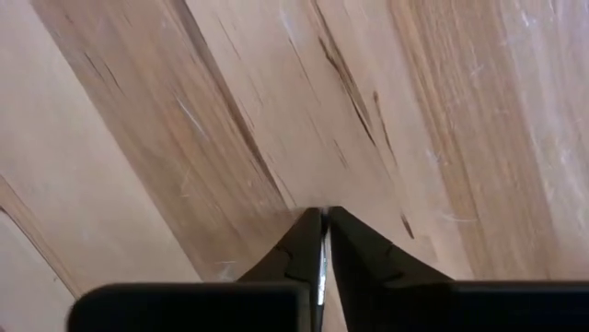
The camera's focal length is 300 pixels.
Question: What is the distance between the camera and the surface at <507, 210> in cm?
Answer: 10.4 centimeters.

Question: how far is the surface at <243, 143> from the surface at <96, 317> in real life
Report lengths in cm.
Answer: 6.6 centimeters.

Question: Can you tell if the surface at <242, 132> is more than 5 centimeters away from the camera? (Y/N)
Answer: Y.

